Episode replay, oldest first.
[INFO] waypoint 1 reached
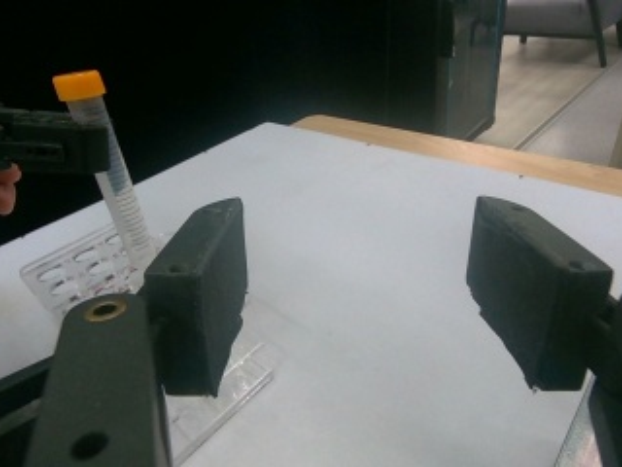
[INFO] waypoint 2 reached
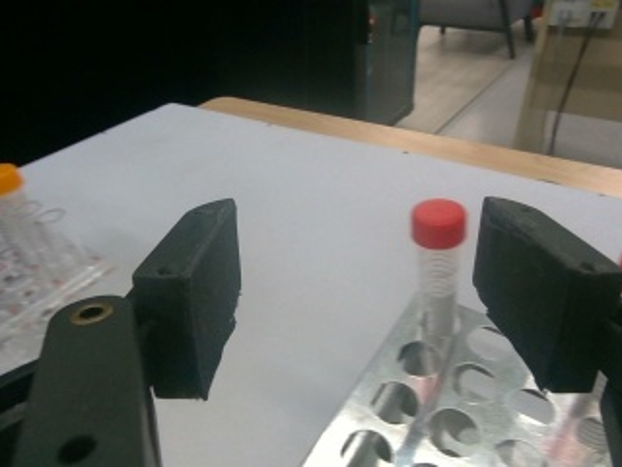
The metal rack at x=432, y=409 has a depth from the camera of 0.16 m.
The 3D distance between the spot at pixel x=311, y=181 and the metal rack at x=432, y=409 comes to 0.32 m.
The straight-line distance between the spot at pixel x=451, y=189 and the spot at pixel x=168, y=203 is 0.29 m.
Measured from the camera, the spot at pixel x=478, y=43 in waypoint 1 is 1.71 m away.
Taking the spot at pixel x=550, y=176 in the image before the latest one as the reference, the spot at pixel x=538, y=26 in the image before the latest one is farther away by 2.51 m.
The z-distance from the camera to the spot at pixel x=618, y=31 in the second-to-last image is 3.22 m.
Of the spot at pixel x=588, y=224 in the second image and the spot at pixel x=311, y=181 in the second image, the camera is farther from the spot at pixel x=311, y=181 in the second image.
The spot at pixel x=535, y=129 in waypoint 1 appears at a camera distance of 2.17 m.
